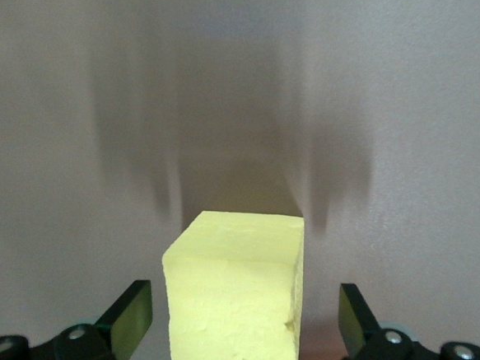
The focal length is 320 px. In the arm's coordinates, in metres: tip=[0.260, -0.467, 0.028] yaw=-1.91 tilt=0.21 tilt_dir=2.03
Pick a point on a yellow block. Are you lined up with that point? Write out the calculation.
Yellow block: pixel (233, 268)
Where the gripper would land: (246, 299)
Offset right in the picture ≈ 0.001 m
Offset up in the picture ≈ 0.031 m
Picture right, in the arm's axes = (cos(yaw), sin(yaw)) = (cos(-1.91), sin(-1.91)) = (-0.333, -0.943)
Picture up, in the arm's axes = (-sin(yaw), cos(yaw)) = (0.943, -0.333)
Move = offset right × picture right + offset up × picture up = 0.001 × (-0.333, -0.943) + 0.031 × (0.943, -0.333) = (0.029, -0.011) m
Goal = tip + move = (0.260, -0.467) + (0.029, -0.011) = (0.289, -0.478) m
Distance to move = √(0.029² + (-0.011)²) = 0.031 m
Lined up (within 0.02 m)? 0.031 ≥ 0.02, so no
